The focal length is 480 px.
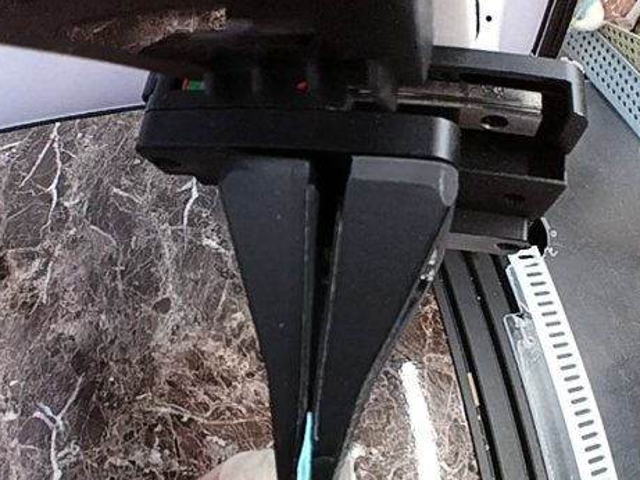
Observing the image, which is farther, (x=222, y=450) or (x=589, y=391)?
(x=589, y=391)

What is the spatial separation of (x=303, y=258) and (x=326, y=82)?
0.04 m

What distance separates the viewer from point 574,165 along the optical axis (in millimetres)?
538

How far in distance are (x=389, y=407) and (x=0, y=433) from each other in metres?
0.32

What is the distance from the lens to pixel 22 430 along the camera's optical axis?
315 mm

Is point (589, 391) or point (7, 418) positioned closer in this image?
point (7, 418)

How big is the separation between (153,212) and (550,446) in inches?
16.74

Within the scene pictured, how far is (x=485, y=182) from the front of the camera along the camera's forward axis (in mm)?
108

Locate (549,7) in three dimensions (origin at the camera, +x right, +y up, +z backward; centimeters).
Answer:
(33.5, 33.9, -58.5)

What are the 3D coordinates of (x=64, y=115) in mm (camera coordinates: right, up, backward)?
(-368, 186, -609)

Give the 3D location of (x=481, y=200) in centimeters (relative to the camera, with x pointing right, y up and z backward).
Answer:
(4.2, 1.0, -11.8)

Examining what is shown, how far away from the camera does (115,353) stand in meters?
0.37

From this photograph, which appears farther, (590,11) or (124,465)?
(590,11)

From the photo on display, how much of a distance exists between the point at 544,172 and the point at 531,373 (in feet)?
1.07

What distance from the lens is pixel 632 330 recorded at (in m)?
0.40

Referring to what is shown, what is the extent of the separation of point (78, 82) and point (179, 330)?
0.41 m

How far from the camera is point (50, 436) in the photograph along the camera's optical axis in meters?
0.32

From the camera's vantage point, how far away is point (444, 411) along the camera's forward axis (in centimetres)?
35.1

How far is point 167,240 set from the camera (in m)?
0.44

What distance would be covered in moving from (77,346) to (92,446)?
0.09 metres

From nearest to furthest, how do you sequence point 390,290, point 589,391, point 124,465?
point 390,290 → point 124,465 → point 589,391

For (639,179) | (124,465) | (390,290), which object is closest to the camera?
(390,290)

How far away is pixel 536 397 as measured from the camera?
35.7cm
